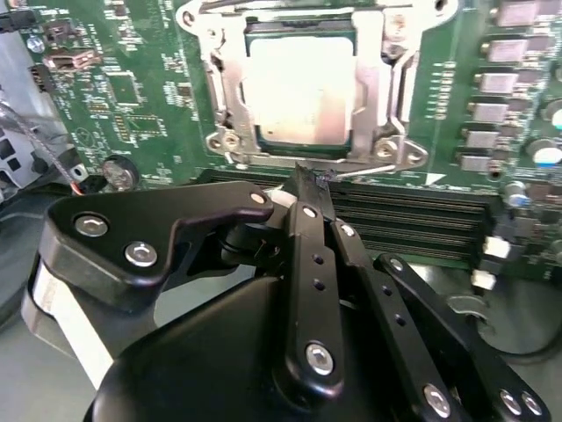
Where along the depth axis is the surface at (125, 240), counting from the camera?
I'd estimate 7.3 cm.
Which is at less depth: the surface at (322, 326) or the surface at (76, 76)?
The surface at (322, 326) is closest.
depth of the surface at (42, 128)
23.0 cm or so.
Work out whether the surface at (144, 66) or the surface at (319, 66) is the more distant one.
That would be the surface at (144, 66).
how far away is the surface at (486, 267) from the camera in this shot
Somewhere near 14.7 cm.
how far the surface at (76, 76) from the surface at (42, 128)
8.0 cm or so.
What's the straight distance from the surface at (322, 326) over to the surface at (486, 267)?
Around 11.2 cm.
